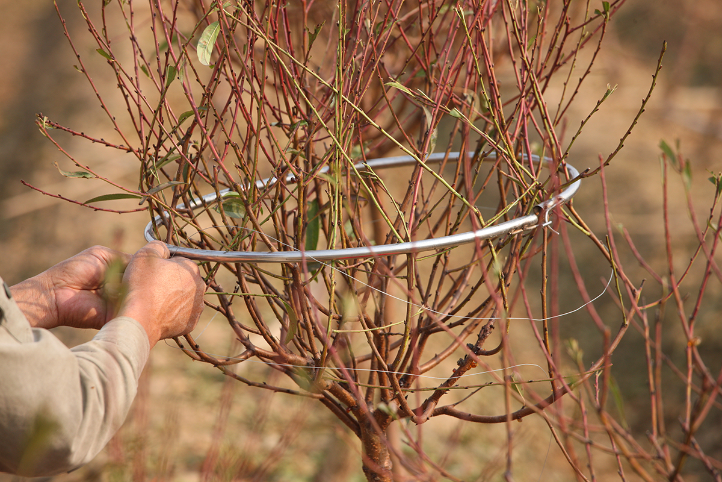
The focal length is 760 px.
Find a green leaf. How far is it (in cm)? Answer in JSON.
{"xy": [112, 197], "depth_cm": 91.7}
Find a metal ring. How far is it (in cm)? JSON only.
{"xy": [375, 250], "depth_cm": 82.4}
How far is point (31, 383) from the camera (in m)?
0.74
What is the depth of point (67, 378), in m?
0.76
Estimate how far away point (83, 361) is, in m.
0.78
